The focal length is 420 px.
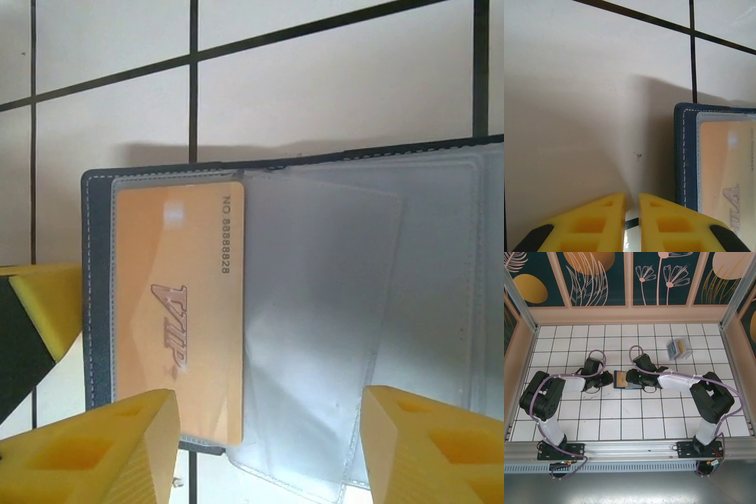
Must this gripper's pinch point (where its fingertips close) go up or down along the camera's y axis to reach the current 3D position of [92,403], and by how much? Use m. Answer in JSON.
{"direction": "down", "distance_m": 0.025}

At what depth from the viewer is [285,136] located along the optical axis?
5.70 inches

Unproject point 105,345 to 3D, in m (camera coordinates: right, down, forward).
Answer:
(-0.057, 0.037, 0.161)

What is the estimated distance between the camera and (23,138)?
0.215 m

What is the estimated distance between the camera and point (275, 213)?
0.461 ft

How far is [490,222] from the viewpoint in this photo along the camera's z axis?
11.5 centimetres

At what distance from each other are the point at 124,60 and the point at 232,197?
9.2cm

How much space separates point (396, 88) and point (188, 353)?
0.109m

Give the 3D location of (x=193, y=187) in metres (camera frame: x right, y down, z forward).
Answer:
(-0.020, -0.022, 0.143)

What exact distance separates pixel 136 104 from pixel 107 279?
7.5 centimetres

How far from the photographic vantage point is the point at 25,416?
0.708 feet

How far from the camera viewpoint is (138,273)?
151 millimetres

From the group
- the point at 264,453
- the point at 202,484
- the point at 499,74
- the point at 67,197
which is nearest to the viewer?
the point at 499,74

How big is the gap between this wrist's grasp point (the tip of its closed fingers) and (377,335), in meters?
0.050

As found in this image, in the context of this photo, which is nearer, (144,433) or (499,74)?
(144,433)

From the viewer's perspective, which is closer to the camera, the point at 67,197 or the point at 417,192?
the point at 417,192

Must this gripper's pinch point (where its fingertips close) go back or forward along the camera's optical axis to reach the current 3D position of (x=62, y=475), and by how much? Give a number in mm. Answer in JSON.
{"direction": "back", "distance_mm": 34}

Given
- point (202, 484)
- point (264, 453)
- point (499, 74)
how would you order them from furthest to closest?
point (202, 484) → point (264, 453) → point (499, 74)

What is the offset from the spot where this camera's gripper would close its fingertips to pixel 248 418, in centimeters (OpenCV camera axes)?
(-0.5, 2.0, 4.5)

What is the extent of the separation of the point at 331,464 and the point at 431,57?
12.9 cm

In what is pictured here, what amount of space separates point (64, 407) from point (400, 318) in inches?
6.51

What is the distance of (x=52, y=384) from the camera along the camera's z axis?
0.672ft

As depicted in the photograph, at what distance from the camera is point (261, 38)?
0.149 m

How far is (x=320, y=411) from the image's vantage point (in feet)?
0.425

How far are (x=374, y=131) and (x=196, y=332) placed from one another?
0.088 m

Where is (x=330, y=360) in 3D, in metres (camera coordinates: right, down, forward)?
(0.025, 0.034, 0.129)

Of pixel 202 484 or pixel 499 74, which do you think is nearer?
pixel 499 74
